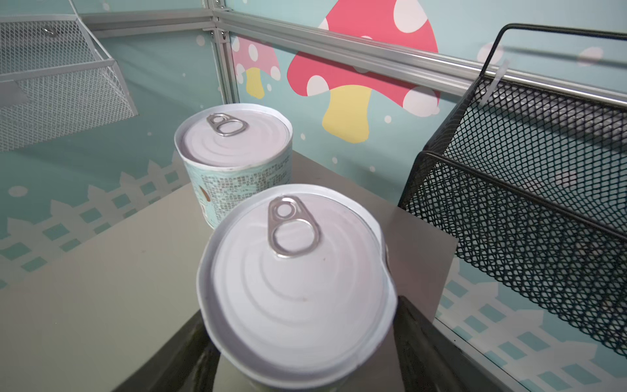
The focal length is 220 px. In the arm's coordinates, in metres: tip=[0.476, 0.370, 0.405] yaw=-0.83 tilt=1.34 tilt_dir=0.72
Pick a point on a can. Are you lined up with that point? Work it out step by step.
Can: pixel (295, 286)
Where the gripper would land if lowered vertically: (305, 312)
Error right in the image ~ -0.005 m
Error up in the image ~ -0.004 m
Image right, in the arm's axes = (cos(yaw), sin(yaw)) = (cos(-0.83), sin(-0.83)) = (0.675, -0.738)
Image up, in the arm's axes = (-sin(yaw), cos(yaw)) = (0.738, 0.675)
Move = error right * image right + error up * image up = -0.005 * (0.675, -0.738) + (-0.004) * (0.738, 0.675) = (-0.006, 0.001) m
Target = tip + move = (0.476, 0.370) + (-0.006, 0.001) = (0.470, 0.371) m
Distance to move = sqrt((-0.006)**2 + 0.001**2) = 0.006 m
Lined up (within 0.02 m)? 0.006 < 0.02, so yes
